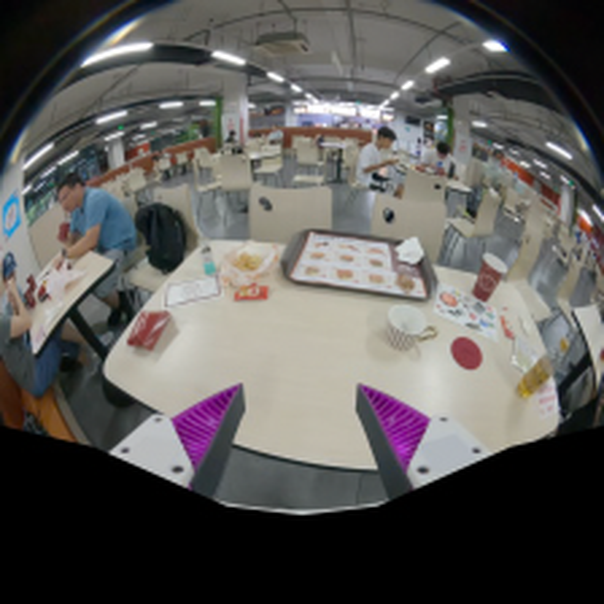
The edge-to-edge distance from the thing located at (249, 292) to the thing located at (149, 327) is 0.159 m.
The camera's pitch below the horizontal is 44 deg.
